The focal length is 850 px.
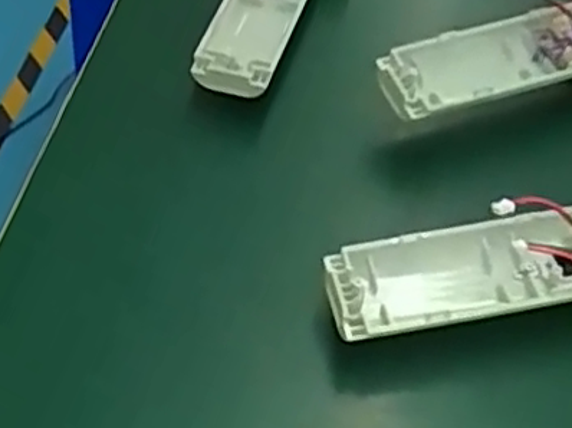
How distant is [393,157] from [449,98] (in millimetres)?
82

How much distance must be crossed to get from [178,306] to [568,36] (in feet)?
1.523

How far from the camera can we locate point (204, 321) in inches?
30.45

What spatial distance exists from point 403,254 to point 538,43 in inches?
5.61

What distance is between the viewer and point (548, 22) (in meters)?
0.431

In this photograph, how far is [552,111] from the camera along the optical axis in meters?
0.450

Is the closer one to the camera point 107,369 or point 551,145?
point 551,145

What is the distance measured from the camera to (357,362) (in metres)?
0.373

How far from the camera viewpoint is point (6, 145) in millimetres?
1472

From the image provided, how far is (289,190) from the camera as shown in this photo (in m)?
0.659

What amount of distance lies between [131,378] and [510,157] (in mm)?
474

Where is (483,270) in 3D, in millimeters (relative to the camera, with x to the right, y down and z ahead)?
(81, 24, 361)

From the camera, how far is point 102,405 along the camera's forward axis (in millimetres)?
831

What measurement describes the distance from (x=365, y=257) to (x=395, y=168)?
0.139 meters

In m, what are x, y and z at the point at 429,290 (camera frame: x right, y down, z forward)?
(0.060, 0.033, 0.365)

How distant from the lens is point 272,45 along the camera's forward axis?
0.447 m

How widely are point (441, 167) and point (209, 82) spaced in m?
0.139

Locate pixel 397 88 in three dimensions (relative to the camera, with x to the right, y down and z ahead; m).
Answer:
(0.052, -0.059, 0.408)

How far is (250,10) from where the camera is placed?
471 millimetres
